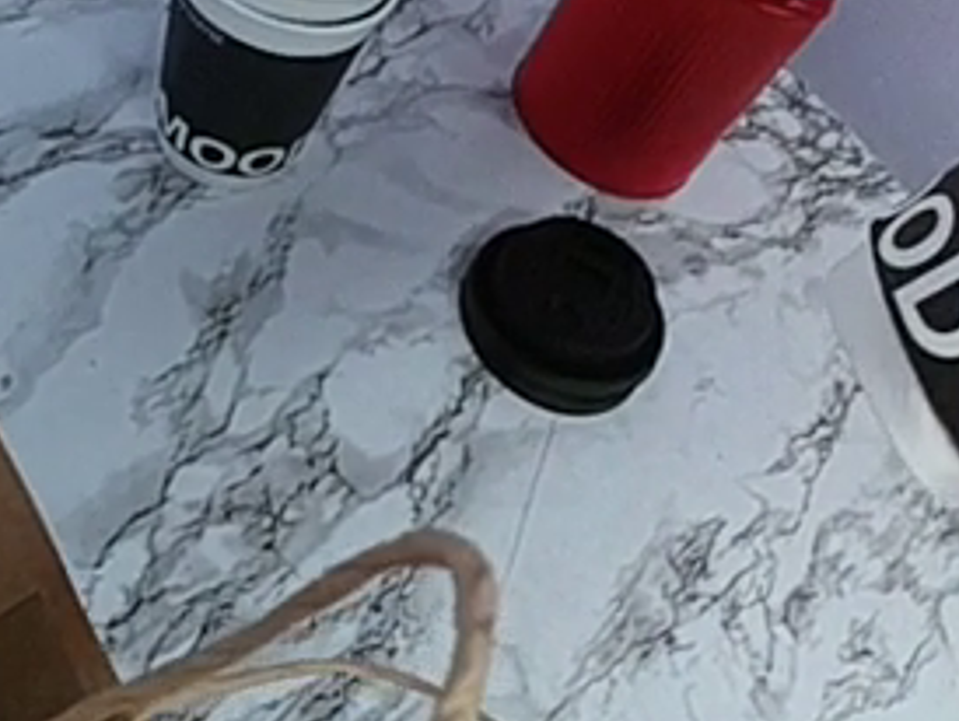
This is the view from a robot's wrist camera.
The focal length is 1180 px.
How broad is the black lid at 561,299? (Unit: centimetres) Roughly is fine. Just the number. 9
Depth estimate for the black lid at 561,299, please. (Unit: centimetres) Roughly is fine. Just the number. 48
